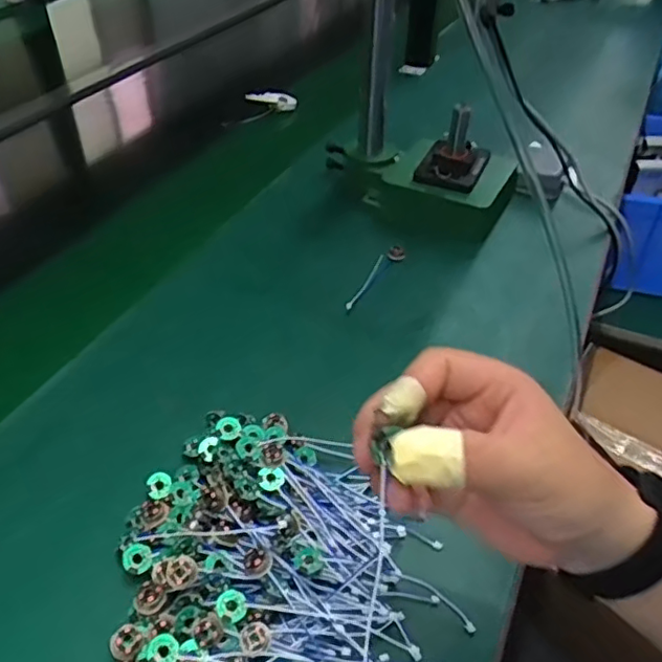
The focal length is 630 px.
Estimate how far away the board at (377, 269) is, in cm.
62.9
